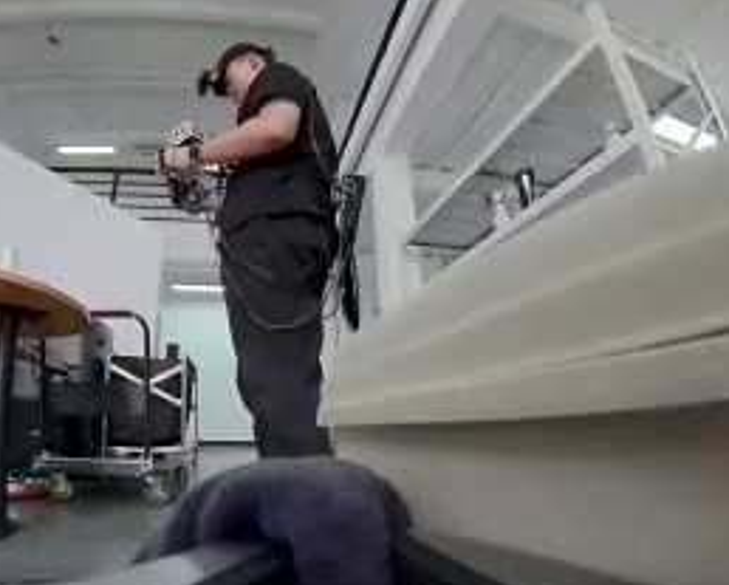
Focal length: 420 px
**depth of the cloth at pixel column 300, row 544**
It's 0.09 m away.

**Let me know the depth of the surface at column 103, row 363.**
Depth: 2.40 m.

**Is it the surface at column 26, row 428 or the surface at column 117, row 264 that's farther from the camera?**
The surface at column 117, row 264 is further away.

**Distance of the surface at column 688, row 26 from the lens?**
The depth is 2.18 m.

